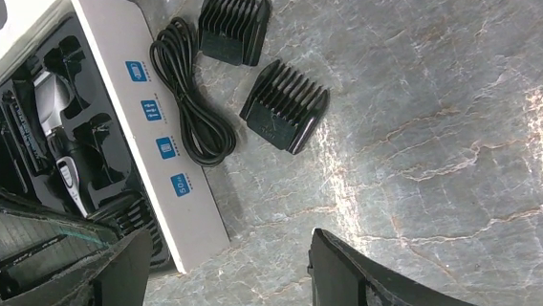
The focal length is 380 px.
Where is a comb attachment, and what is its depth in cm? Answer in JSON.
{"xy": [283, 110], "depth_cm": 24.3}
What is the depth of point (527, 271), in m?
0.202
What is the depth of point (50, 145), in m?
0.317
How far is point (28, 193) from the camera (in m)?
0.380
